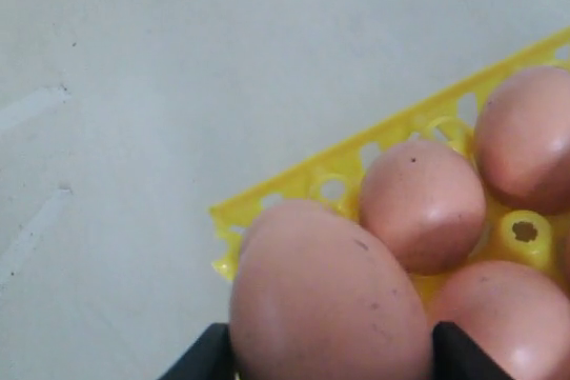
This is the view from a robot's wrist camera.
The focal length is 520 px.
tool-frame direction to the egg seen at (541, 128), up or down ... Up
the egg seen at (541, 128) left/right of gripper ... Right
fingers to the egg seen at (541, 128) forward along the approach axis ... 0.060m
